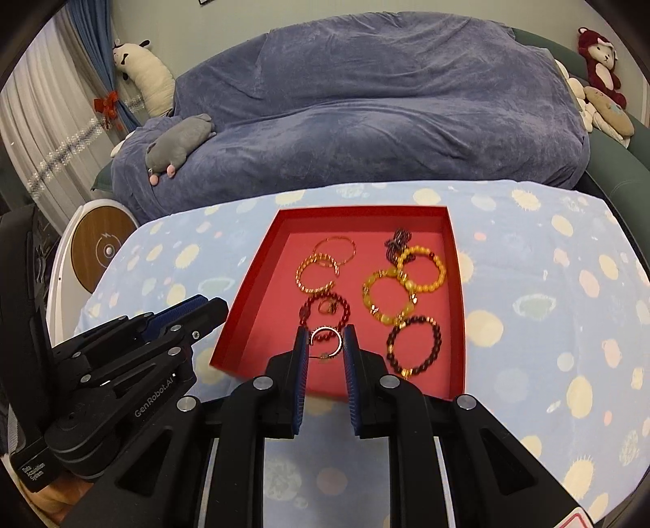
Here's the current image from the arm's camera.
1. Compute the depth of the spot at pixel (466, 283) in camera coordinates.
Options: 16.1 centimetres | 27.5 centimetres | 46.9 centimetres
27.5 centimetres
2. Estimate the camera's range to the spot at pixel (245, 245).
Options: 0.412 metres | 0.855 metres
0.412 metres
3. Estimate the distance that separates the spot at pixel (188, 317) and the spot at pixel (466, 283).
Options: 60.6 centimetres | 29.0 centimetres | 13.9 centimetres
29.0 centimetres
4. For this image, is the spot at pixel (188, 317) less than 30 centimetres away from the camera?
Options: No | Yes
Yes
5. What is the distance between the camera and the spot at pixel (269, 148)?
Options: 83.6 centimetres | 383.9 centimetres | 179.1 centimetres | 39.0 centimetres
83.6 centimetres
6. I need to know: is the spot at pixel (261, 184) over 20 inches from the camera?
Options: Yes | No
Yes
